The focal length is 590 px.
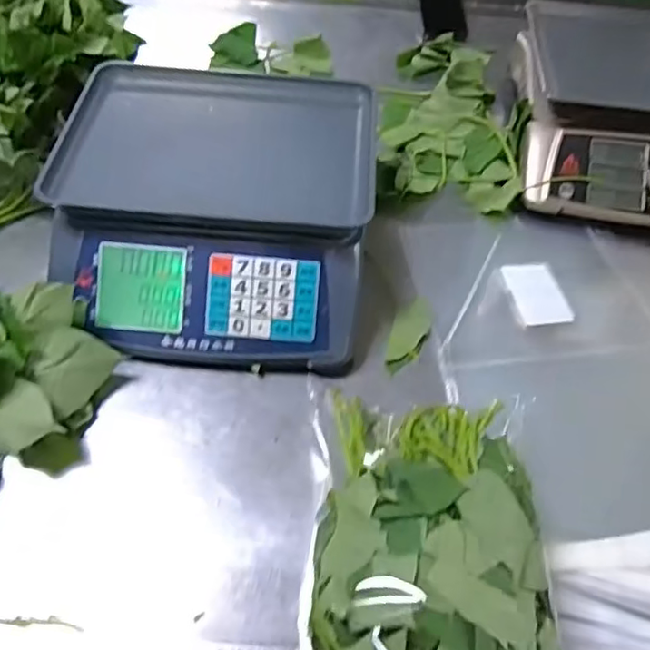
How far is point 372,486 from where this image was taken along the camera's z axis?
44.3cm

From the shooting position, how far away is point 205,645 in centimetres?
46.7

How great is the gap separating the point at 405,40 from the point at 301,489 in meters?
0.78

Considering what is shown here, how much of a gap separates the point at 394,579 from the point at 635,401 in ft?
1.12

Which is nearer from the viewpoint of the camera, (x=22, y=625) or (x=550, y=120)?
(x=22, y=625)

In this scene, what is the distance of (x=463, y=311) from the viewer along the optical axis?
0.66 m

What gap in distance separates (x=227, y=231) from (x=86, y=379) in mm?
199

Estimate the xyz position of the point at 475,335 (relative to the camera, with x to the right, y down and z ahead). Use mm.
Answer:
(162, 11, 633)

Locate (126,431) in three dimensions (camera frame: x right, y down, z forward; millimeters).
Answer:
(-197, 106, 585)

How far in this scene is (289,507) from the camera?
539mm

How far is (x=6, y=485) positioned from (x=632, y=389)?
612mm

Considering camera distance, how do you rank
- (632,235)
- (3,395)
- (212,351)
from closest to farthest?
(3,395) < (212,351) < (632,235)

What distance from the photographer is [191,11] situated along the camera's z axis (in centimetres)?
97.9

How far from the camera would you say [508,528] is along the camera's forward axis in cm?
43.0

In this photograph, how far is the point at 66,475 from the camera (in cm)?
56.3

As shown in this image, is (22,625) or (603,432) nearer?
(22,625)

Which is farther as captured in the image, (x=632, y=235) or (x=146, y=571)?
(x=632, y=235)

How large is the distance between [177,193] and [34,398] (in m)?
0.29

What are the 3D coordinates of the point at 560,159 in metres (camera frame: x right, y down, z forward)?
(0.291, -0.204, 0.725)

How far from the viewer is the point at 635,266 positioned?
2.298ft

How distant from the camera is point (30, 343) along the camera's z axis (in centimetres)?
55.0

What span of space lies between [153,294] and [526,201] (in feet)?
1.54

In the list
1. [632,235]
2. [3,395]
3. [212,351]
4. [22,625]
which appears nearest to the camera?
[22,625]
